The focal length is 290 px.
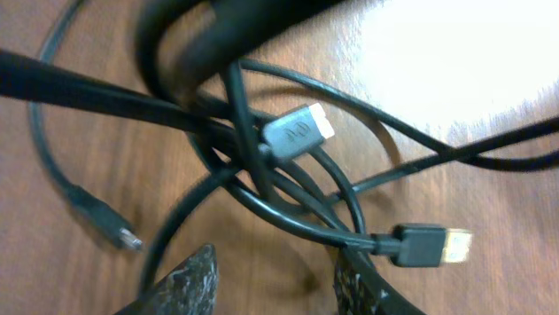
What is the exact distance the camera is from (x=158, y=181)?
0.564ft

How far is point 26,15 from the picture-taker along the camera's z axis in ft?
0.64

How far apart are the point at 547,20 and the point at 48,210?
12.82 inches

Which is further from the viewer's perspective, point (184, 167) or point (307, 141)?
point (184, 167)

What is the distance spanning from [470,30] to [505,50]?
2.3 centimetres

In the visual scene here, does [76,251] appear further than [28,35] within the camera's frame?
No

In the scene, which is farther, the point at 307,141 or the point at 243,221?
the point at 243,221

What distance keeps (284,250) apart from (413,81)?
0.13 m

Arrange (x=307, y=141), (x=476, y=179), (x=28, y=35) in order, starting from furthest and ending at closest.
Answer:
(x=28, y=35) > (x=476, y=179) > (x=307, y=141)

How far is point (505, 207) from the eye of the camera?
0.521ft

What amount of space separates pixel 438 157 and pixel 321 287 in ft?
0.32

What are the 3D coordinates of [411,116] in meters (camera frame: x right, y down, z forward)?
(0.078, -0.024, 0.169)

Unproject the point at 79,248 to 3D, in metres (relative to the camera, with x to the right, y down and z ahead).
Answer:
(-0.118, 0.054, 0.169)

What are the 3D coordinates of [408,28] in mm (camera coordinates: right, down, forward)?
(81, -80, 178)

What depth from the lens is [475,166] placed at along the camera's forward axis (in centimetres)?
16.1

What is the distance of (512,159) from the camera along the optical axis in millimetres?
161

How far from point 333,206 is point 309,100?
64 millimetres

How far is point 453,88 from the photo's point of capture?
171 mm

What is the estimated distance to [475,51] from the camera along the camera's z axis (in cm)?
17.4

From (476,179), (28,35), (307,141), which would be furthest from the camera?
(28,35)

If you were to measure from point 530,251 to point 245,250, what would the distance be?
15.6 cm

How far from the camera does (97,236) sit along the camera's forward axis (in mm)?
169

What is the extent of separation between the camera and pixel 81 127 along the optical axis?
180 mm
